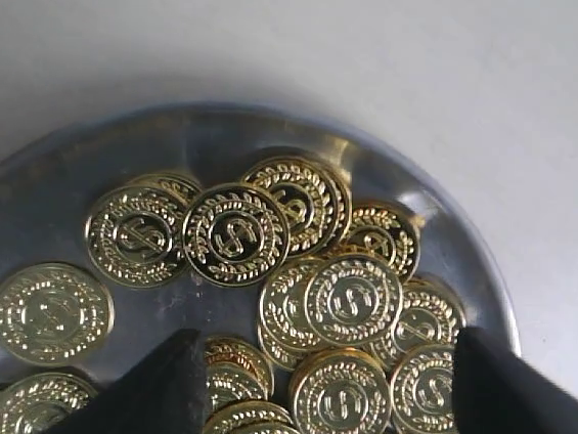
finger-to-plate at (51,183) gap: 10 centimetres.
